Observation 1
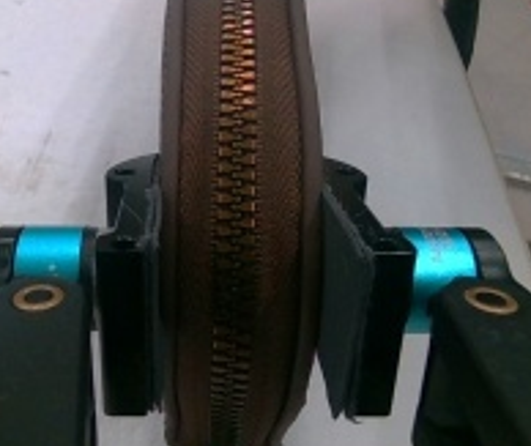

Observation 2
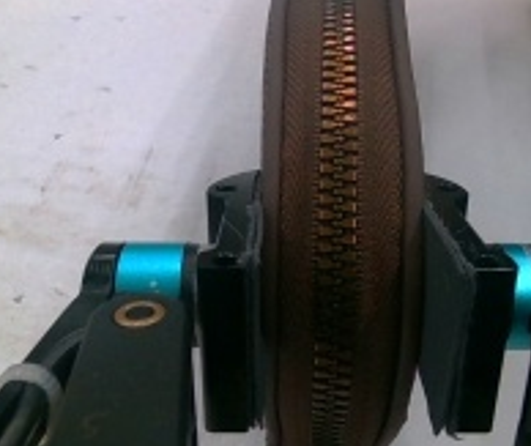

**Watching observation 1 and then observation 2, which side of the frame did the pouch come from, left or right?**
left

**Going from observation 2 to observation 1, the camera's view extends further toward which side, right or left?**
right

